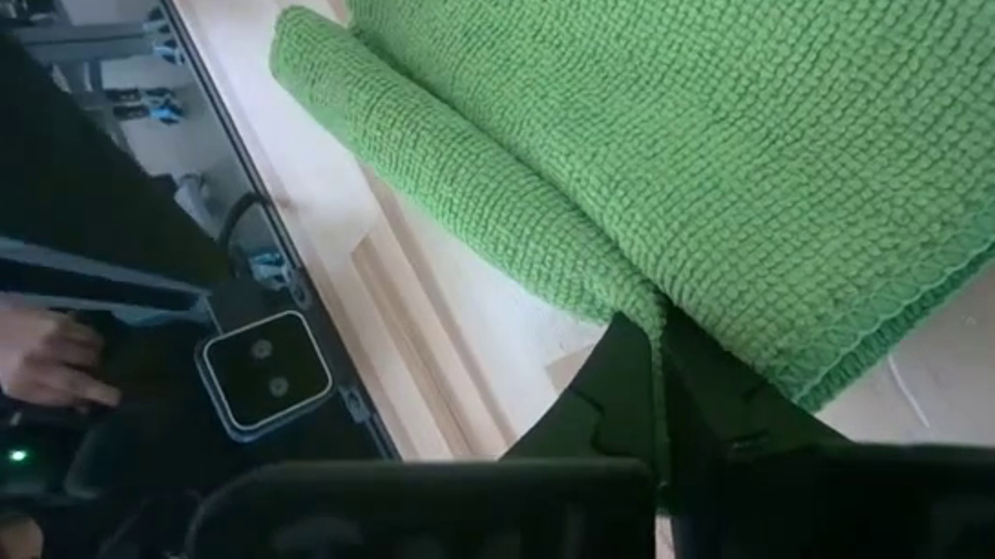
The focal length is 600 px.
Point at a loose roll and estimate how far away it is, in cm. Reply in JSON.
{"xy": [433, 139], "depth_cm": 13.3}
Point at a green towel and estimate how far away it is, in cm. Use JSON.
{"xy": [780, 103], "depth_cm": 9.6}
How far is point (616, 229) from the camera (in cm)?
11.0
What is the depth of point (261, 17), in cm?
23.3
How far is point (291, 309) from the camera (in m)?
0.28
